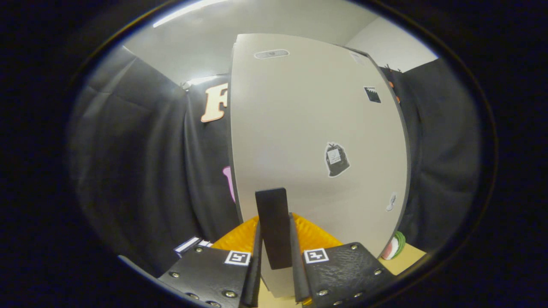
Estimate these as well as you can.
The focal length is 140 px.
What's the distance from my viewpoint to the spot at pixel x=158, y=160? Use a full sentence. Answer: The camera's distance to the spot at pixel x=158, y=160 comes out to 0.547 metres.
Which has more distance from the camera: the spot at pixel x=157, y=170 or the spot at pixel x=176, y=147? Use a full sentence. Answer: Comparing the spot at pixel x=157, y=170 and the spot at pixel x=176, y=147, the more distant object is the spot at pixel x=176, y=147.
I want to know how far the spot at pixel x=209, y=164 is from the camera. Use a full sentence. Answer: The camera is separated from the spot at pixel x=209, y=164 by 0.668 metres.
Give me the range from the camera to the spot at pixel x=195, y=147. Use a full sentence. Answer: The image puts the spot at pixel x=195, y=147 at a depth of 0.688 metres.
What distance separates the spot at pixel x=177, y=223 from the camera? Use a full sentence. Answer: The camera sees the spot at pixel x=177, y=223 at a depth of 0.547 metres.
